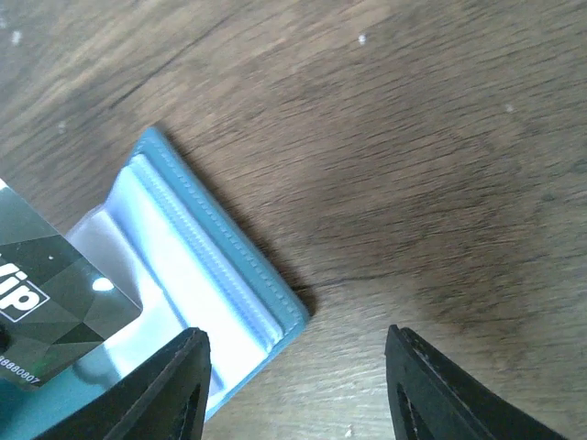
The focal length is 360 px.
Input: lateral offset of the dark credit card from the gripper fingers?
[a] 87mm right
[b] 87mm left
Output: b
Input: Find the depth of the dark credit card.
[a] 131mm
[b] 226mm
[c] 390mm
[d] 76mm
Output: a
